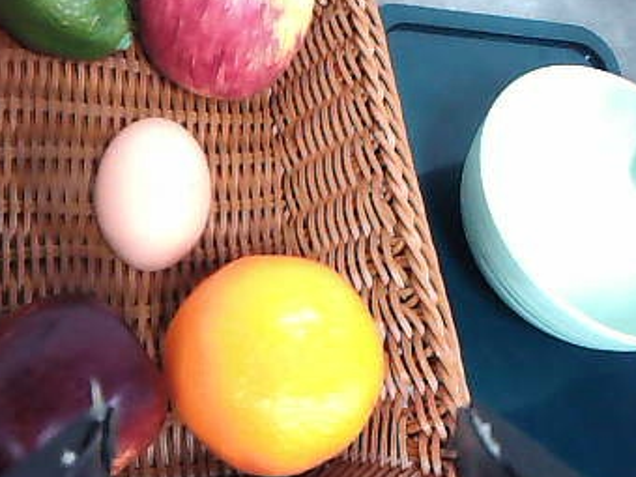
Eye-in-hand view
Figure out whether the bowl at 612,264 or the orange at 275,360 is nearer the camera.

The orange is the nearer one.

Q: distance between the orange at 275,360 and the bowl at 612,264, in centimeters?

They're about 21.8 cm apart.

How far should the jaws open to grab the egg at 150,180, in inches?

Approximately 1.7 in.

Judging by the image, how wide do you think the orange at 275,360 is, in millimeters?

I'd estimate 74 mm.

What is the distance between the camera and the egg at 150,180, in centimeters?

31.2 cm or so.

